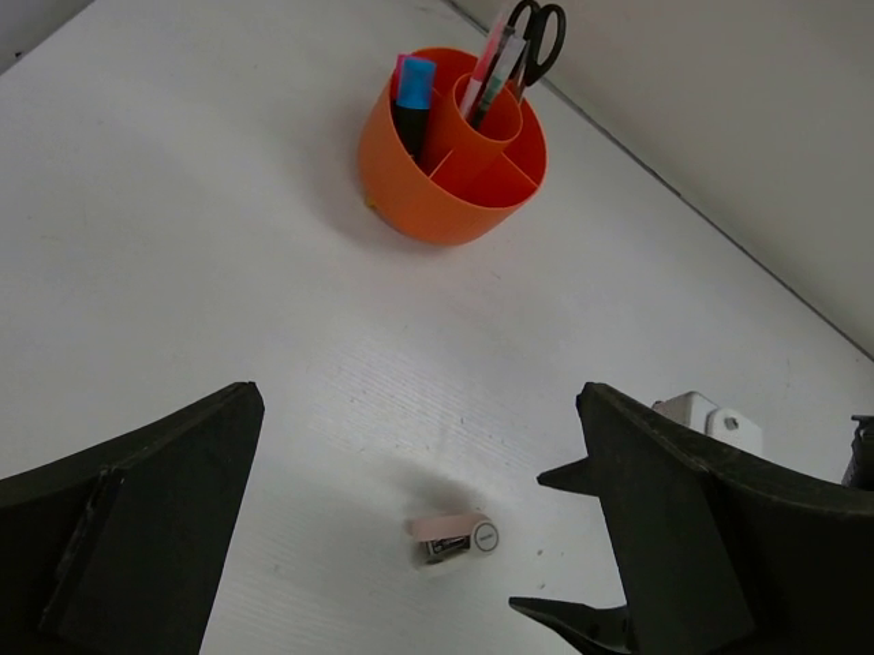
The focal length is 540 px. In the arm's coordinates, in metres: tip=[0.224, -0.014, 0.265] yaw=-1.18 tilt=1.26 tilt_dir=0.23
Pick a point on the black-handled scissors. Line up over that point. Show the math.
Black-handled scissors: at (540, 27)
Where the gripper would land: (265, 470)
Gap right in the picture ~ 0.157 m
Gap up in the picture ~ 0.343 m
Picture right, in the arm's axes = (cos(yaw), sin(yaw)) = (cos(-1.18), sin(-1.18)) = (0.381, -0.925)
Picture up, in the arm's axes = (-sin(yaw), cos(yaw)) = (0.925, 0.381)
Move = gap right * picture right + gap up * picture up = 0.157 * (0.381, -0.925) + 0.343 * (0.925, 0.381) = (0.377, -0.015) m
Goal = tip + move = (0.224, -0.014) + (0.377, -0.015) = (0.601, -0.029) m
Distance to move = sqrt(0.377**2 + (-0.015)**2) = 0.377 m
Already lined up (within 0.02 m)? 0.377 >= 0.02, so no
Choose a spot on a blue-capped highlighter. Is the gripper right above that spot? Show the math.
Blue-capped highlighter: at (409, 96)
Where the gripper would land: (265, 470)
Gap right in the picture ~ 0.058 m
Gap up in the picture ~ 0.262 m
Picture right, in the arm's axes = (cos(yaw), sin(yaw)) = (cos(-1.18), sin(-1.18)) = (0.381, -0.925)
Picture up, in the arm's axes = (-sin(yaw), cos(yaw)) = (0.925, 0.381)
Move = gap right * picture right + gap up * picture up = 0.058 * (0.381, -0.925) + 0.262 * (0.925, 0.381) = (0.264, 0.046) m
Goal = tip + move = (0.224, -0.014) + (0.264, 0.046) = (0.488, 0.032) m
Distance to move = sqrt(0.264**2 + 0.046**2) = 0.268 m
Lined up (within 0.02 m)? 0.268 >= 0.02, so no
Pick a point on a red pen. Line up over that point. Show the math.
Red pen: at (488, 62)
Where the gripper would land: (265, 470)
Gap right in the picture ~ 0.109 m
Gap up in the picture ~ 0.291 m
Picture right, in the arm's axes = (cos(yaw), sin(yaw)) = (cos(-1.18), sin(-1.18)) = (0.381, -0.925)
Picture up, in the arm's axes = (-sin(yaw), cos(yaw)) = (0.925, 0.381)
Move = gap right * picture right + gap up * picture up = 0.109 * (0.381, -0.925) + 0.291 * (0.925, 0.381) = (0.311, 0.010) m
Goal = tip + move = (0.224, -0.014) + (0.311, 0.010) = (0.535, -0.004) m
Distance to move = sqrt(0.311**2 + 0.010**2) = 0.311 m
Already lined up (within 0.02 m)? 0.311 >= 0.02, so no
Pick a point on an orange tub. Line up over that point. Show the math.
Orange tub: at (451, 164)
Where the gripper would land: (265, 470)
Gap right in the picture ~ 0.107 m
Gap up in the picture ~ 0.236 m
Picture right, in the arm's axes = (cos(yaw), sin(yaw)) = (cos(-1.18), sin(-1.18)) = (0.381, -0.925)
Picture up, in the arm's axes = (-sin(yaw), cos(yaw)) = (0.925, 0.381)
Move = gap right * picture right + gap up * picture up = 0.107 * (0.381, -0.925) + 0.236 * (0.925, 0.381) = (0.259, -0.009) m
Goal = tip + move = (0.224, -0.014) + (0.259, -0.009) = (0.483, -0.023) m
Distance to move = sqrt(0.259**2 + (-0.009)**2) = 0.259 m
Already lined up (within 0.02 m)? 0.259 >= 0.02, so no
